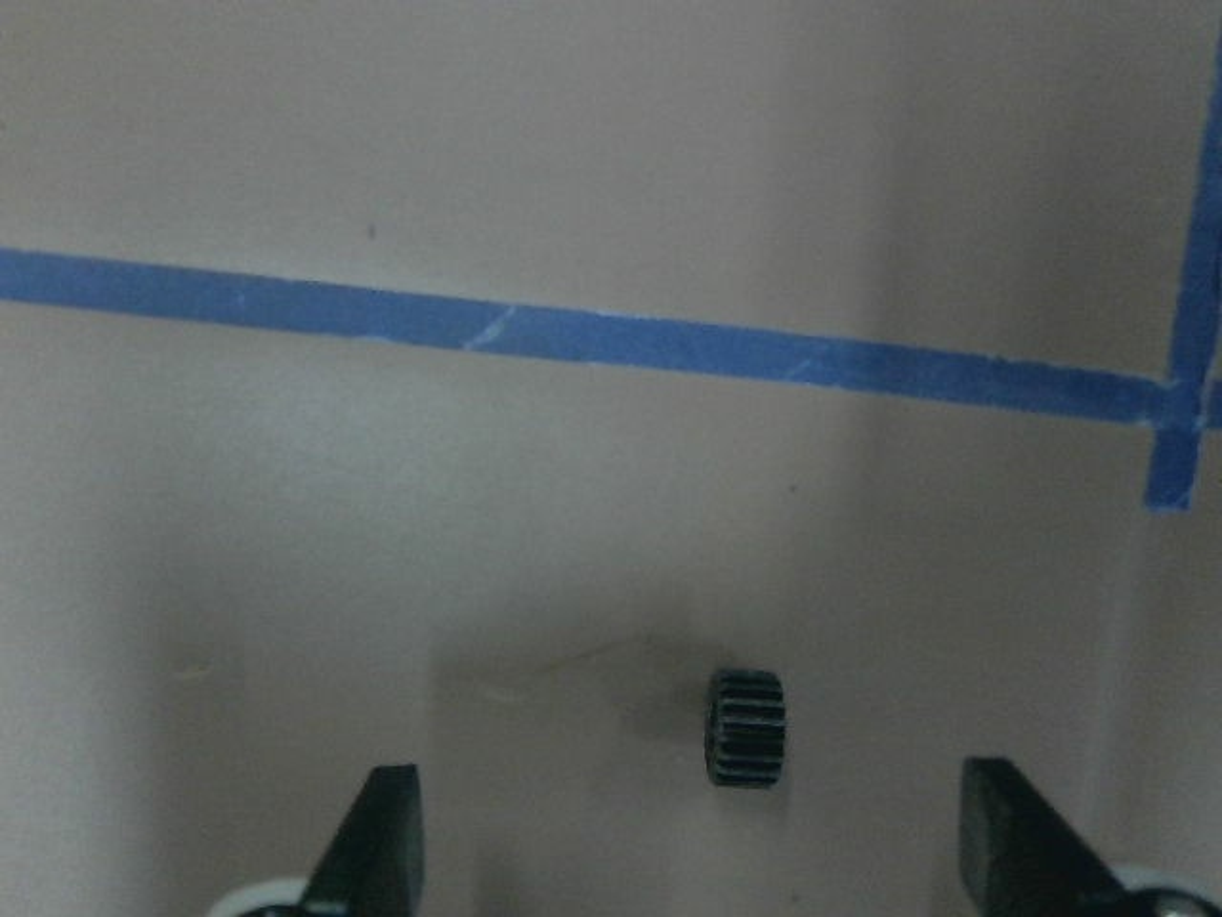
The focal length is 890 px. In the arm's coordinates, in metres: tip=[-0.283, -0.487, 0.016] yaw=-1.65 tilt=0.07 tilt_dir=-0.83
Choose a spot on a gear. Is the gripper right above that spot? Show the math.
Gear: at (745, 726)
Going straight down, the gripper lands at: (672, 737)
Gap right in the image ~ 0.013 m
Gap up in the image ~ 0.006 m
Image right, in the arm's axes = (cos(yaw), sin(yaw)) = (cos(-1.65), sin(-1.65)) = (-0.079, -0.997)
Image up, in the arm's axes = (-sin(yaw), cos(yaw)) = (0.997, -0.079)
Move = gap right * image right + gap up * image up = 0.013 * (-0.079, -0.997) + 0.006 * (0.997, -0.079) = (0.005, -0.013) m
Target = tip + move = (-0.283, -0.487) + (0.005, -0.013) = (-0.278, -0.500) m
Distance to move = sqrt(0.005**2 + (-0.013)**2) = 0.014 m
Lined up (within 0.02 m)? 0.014 < 0.02, so yes
